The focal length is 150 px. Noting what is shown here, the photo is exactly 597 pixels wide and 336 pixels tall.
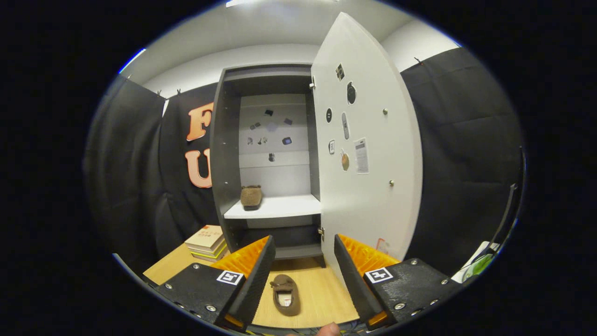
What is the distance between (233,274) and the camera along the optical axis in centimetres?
5.9

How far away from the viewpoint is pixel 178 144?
57.9 centimetres

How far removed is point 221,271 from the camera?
0.060 meters
